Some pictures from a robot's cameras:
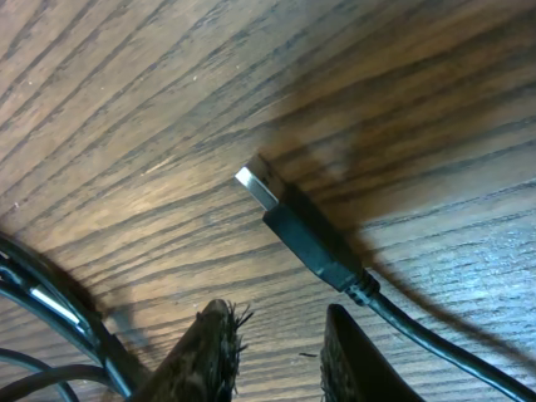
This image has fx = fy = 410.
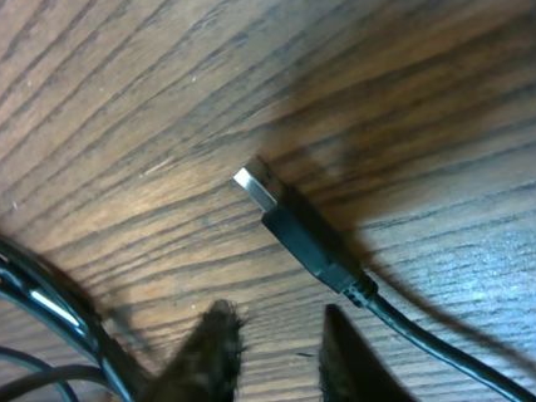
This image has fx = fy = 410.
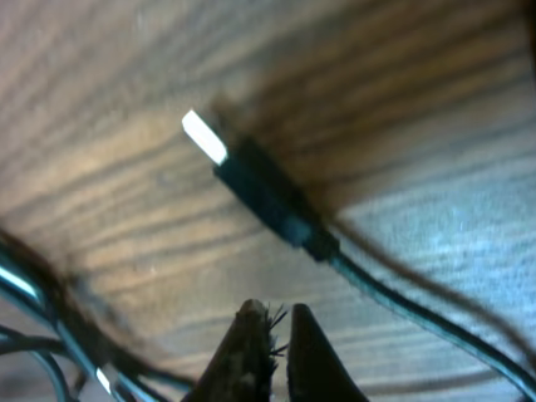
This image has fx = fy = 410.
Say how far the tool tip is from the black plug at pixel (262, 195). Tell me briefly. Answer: Around 0.031 m to the black plug at pixel (262, 195).
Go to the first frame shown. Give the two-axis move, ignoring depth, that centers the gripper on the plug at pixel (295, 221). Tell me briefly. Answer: Roughly 0.003 m to the right and 0.017 m up.
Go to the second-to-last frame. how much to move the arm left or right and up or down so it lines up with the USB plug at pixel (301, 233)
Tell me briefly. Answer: Translate 0.004 m to the right and 0.014 m up.
